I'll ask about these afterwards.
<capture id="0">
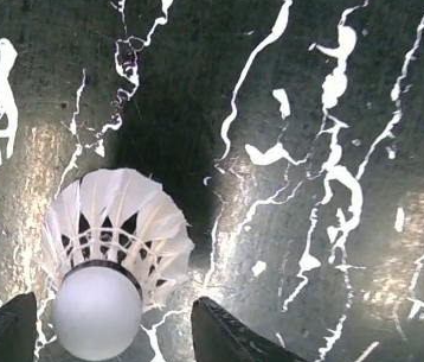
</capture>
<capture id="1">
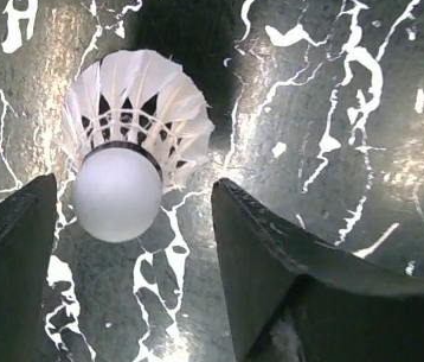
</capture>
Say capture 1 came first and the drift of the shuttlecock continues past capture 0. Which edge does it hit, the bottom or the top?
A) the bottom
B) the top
A
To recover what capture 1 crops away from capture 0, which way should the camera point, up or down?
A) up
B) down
A
